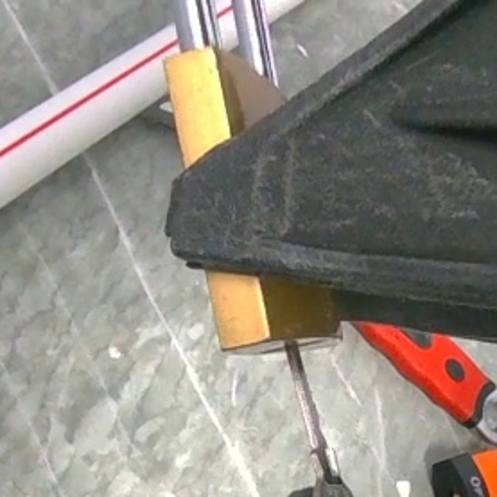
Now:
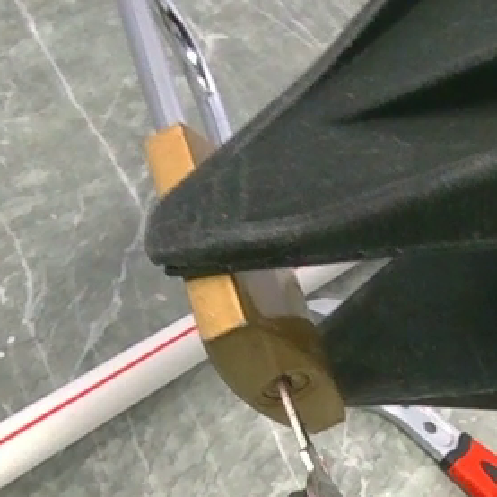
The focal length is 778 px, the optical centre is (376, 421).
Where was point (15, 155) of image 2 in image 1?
out of view
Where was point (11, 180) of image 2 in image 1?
out of view
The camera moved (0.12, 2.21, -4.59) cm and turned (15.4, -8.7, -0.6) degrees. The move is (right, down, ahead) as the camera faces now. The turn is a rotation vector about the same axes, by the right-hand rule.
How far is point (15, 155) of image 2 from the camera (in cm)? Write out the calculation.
Match in image 1: out of view, so can't triangulate
Estimated depth ≈ 44.3 cm
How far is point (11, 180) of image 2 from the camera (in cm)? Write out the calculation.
Match in image 1: out of view, so can't triangulate
Estimated depth ≈ 43.4 cm
